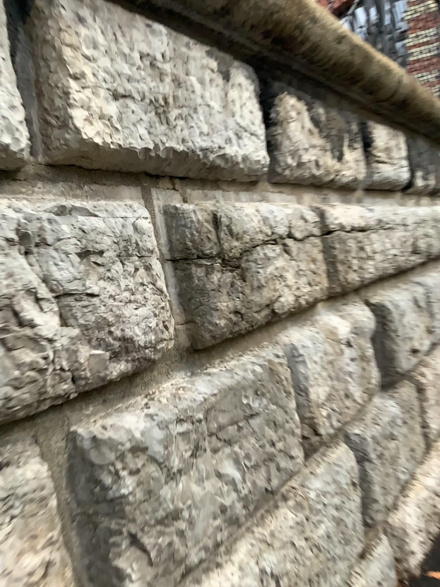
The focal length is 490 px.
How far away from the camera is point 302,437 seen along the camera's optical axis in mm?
1557

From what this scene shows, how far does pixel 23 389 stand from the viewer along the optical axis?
75cm

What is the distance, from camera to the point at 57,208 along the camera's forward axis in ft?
2.85

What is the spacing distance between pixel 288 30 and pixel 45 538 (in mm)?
1499

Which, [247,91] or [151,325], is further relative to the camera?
[247,91]

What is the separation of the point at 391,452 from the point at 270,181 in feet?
4.14

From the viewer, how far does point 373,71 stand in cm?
202

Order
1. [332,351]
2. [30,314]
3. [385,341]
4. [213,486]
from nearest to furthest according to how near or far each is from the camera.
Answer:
[30,314], [213,486], [332,351], [385,341]

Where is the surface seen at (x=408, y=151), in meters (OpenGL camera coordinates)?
(1.10, 0.79, -2.86)

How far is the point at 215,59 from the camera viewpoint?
51.0 inches

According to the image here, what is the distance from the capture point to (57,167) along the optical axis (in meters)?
1.00

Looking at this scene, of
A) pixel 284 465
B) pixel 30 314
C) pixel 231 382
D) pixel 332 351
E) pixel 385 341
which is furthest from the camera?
pixel 385 341

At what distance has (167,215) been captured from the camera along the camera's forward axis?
1175 mm

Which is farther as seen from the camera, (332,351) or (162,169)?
(332,351)

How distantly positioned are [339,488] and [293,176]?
1051mm

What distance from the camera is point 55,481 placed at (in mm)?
846

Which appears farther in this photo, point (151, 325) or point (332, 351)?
point (332, 351)

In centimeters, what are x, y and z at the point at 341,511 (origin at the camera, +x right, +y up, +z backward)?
(40, -73, -159)

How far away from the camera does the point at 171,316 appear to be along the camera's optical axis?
1.14 metres

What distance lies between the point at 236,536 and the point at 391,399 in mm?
1248

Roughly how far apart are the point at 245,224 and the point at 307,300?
17.6 inches

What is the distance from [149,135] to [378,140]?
1619 mm

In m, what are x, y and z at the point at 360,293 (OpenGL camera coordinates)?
(0.63, -0.03, -2.18)
